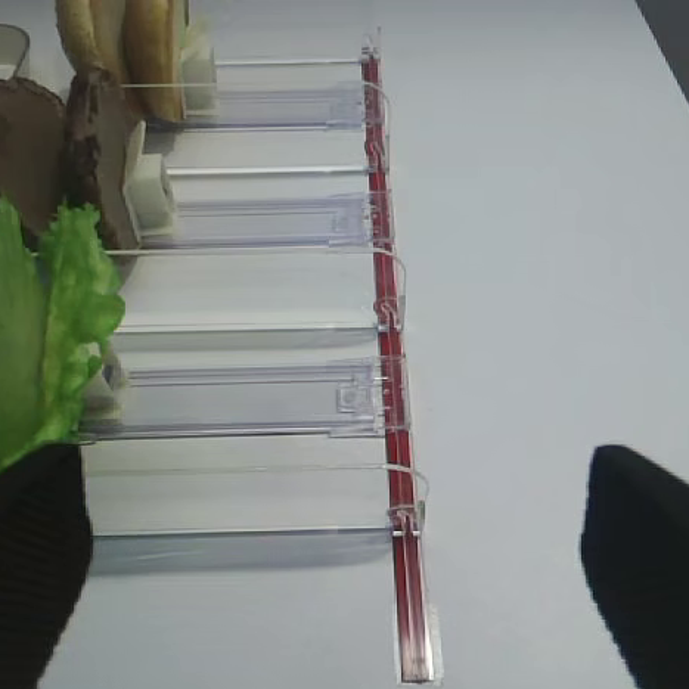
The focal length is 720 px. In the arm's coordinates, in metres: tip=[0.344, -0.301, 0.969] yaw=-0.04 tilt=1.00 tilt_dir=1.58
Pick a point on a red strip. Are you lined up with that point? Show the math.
Red strip: at (385, 317)
Going straight down, the gripper lands at: (368, 676)
Gap right in the picture ~ 0.012 m
Gap up in the picture ~ 0.161 m
Picture right, in the arm's axes = (cos(yaw), sin(yaw)) = (cos(-0.04), sin(-0.04)) = (0.999, -0.040)
Picture up, in the arm's axes = (-sin(yaw), cos(yaw)) = (0.040, 0.999)
Move = gap right * picture right + gap up * picture up = 0.012 * (0.999, -0.040) + 0.161 * (0.040, 0.999) = (0.018, 0.160) m
Target = tip + move = (0.344, -0.301) + (0.018, 0.160) = (0.362, -0.141) m
Distance to move = sqrt(0.018**2 + 0.160**2) = 0.161 m
Lined up (within 0.02 m)? 0.161 >= 0.02, so no
